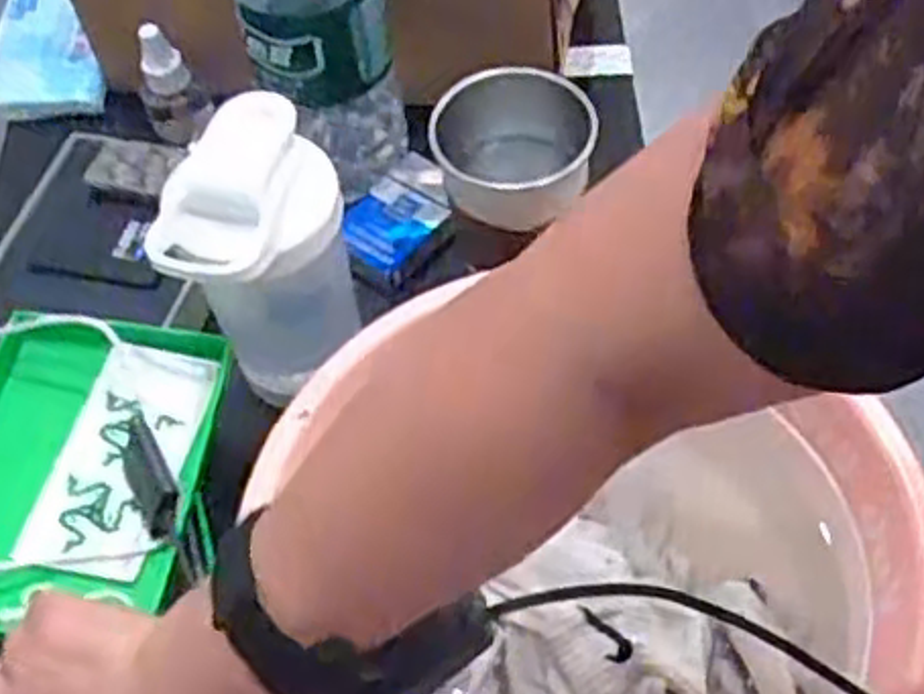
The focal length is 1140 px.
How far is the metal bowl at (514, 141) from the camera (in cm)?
59.4
